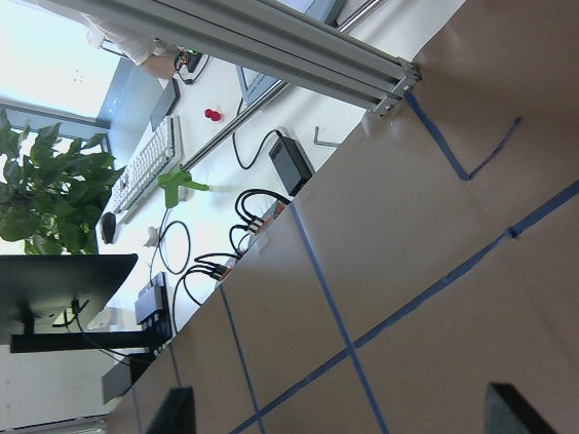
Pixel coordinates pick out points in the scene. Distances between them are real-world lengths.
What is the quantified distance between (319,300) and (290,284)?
0.229 feet

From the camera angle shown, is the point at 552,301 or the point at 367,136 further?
the point at 367,136

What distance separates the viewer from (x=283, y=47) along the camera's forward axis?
452mm

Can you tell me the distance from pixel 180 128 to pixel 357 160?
28.24 inches

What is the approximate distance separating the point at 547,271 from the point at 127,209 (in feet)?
4.059

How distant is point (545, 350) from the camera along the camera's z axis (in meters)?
0.415

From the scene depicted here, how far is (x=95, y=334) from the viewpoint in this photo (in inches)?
44.37

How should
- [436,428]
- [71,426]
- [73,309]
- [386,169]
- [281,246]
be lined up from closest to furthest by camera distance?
[436,428]
[386,169]
[281,246]
[73,309]
[71,426]

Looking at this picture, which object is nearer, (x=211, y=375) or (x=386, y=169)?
(x=386, y=169)

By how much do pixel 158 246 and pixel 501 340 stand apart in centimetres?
98.5

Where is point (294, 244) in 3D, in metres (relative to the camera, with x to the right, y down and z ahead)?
(0.007, 0.041, 0.705)

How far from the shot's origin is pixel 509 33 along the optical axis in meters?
0.469

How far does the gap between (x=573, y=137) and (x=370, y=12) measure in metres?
0.387

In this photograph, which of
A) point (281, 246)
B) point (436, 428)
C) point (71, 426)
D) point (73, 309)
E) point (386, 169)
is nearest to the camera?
point (436, 428)

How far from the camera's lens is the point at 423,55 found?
1.796 ft

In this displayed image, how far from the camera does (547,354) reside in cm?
41.4

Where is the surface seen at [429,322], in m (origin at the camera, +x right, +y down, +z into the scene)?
(0.152, 0.115, 0.512)

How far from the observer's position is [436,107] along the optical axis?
529 millimetres

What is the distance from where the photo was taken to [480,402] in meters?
0.458

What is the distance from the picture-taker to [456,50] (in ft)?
1.689

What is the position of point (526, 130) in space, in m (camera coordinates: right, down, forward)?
(0.224, -0.082, 0.447)

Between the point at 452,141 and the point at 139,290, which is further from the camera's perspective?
the point at 139,290

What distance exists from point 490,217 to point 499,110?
0.107m
